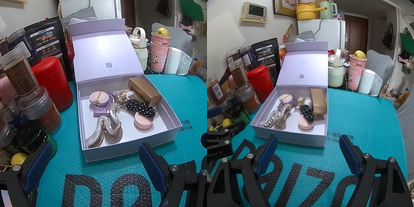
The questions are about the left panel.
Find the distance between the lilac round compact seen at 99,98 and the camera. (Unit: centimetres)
Approximately 34.5 cm
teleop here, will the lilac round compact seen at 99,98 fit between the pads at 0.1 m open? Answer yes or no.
Yes
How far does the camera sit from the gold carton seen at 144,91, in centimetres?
Approximately 29.3 cm
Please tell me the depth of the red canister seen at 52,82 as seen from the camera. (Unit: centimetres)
Approximately 29.8 cm
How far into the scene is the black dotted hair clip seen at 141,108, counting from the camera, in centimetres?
Approximately 28.8 cm
